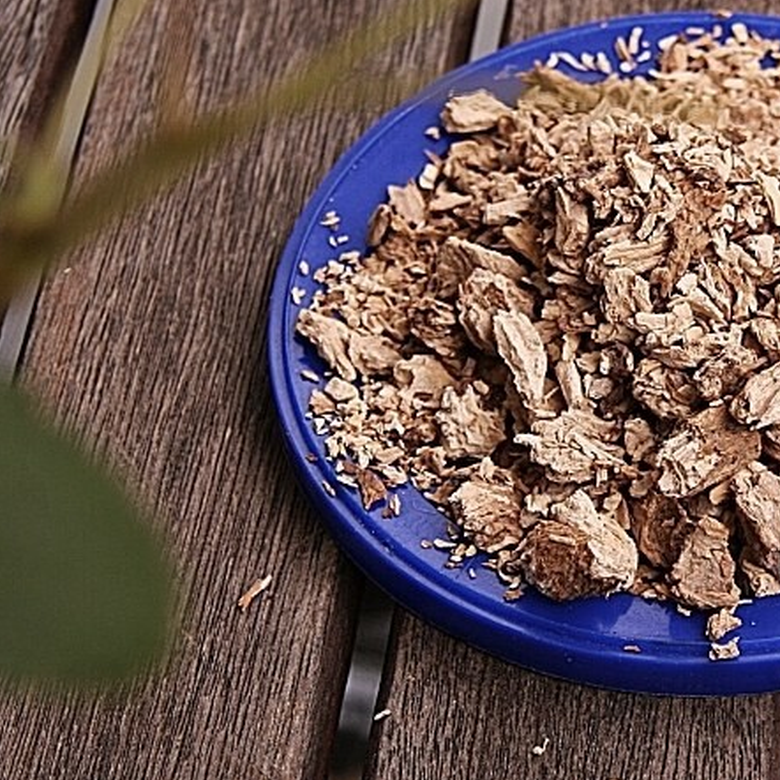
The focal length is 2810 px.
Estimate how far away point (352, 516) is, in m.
0.449
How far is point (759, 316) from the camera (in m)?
0.441
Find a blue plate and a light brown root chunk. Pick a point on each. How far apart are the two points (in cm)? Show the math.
Blue plate: pixel (657, 627), depth ≈ 43.4 cm
Light brown root chunk: pixel (577, 553), depth ≈ 43.0 cm
Offset across the image ≈ 1.7 cm
Depth offset = 43.4 − 43.0 = 0.4 cm
Distance = √(offset across the image² + depth offset²) = √(1.7² + 0.4²) = 1.7 cm
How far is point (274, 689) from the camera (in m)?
0.453
